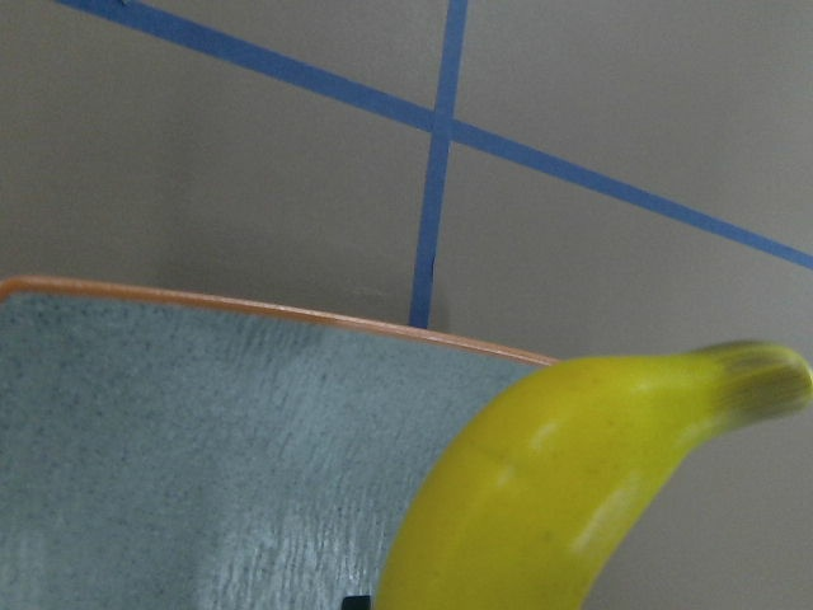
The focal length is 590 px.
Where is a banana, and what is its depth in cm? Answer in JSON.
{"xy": [526, 505], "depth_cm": 15.3}
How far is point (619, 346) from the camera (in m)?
0.33
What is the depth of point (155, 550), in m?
0.18
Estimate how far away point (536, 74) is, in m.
0.29
